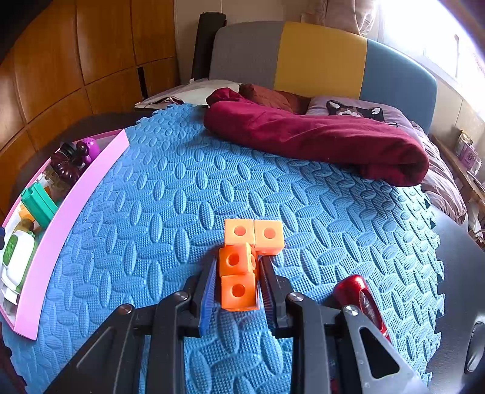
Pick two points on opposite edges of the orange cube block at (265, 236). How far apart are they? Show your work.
Physical size ≈ 1.9 cm
Edges: (255, 237), (283, 236)
Size in pixels = √((283 − 255)² + (237 − 236)²) = 28 px
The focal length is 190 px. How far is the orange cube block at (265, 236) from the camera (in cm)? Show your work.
Depth = focal length × physical size ÷ size in pixels = 190 × 1.9 ÷ 28 = 12.9 cm
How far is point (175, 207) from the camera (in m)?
0.166
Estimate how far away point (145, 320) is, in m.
0.063
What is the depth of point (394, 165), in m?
0.160
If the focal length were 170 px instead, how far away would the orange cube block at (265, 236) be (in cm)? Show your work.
Depth = focal length × physical size ÷ size in pixels = 170 × 1.9 ÷ 28 = 11.5 cm
